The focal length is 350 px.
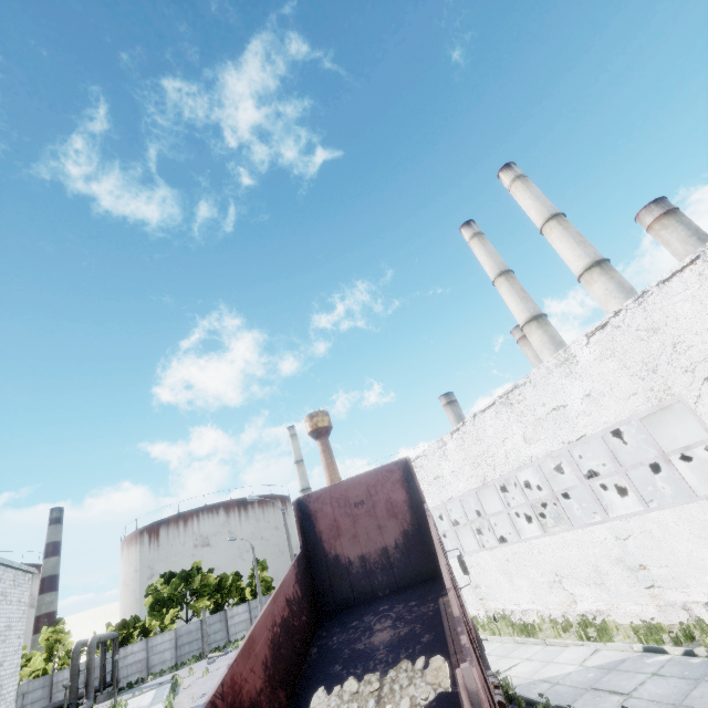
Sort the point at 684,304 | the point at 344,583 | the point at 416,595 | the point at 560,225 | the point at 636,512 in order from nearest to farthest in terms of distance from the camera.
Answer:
the point at 416,595 < the point at 344,583 < the point at 684,304 < the point at 636,512 < the point at 560,225

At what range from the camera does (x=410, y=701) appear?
4664 mm

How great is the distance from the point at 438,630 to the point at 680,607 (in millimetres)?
8785

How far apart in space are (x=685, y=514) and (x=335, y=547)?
938 centimetres

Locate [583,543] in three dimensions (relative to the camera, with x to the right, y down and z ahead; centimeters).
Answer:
(776, 641, 1197)

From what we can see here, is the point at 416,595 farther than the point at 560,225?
No

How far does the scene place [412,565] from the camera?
7.71 metres

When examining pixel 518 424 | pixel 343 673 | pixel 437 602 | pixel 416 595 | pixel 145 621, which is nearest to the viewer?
pixel 343 673

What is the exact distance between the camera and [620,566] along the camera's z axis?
11.0 meters

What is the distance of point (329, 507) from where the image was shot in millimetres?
8758

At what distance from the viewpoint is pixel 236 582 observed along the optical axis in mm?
54281

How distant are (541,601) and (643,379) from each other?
30.8 feet

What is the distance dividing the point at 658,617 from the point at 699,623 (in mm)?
2139

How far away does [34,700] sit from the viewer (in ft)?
119

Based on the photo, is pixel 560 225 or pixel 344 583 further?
pixel 560 225

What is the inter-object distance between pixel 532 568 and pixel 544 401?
263 inches

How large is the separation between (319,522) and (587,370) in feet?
31.6

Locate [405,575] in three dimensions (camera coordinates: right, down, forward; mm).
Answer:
(1112, 4795, 7652)

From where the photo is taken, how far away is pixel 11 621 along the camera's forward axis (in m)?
25.3

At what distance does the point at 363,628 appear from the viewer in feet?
21.9

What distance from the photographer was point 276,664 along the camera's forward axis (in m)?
5.50

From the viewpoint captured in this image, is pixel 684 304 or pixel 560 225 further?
pixel 560 225

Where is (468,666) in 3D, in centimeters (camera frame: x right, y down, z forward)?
(85, 231, 262)
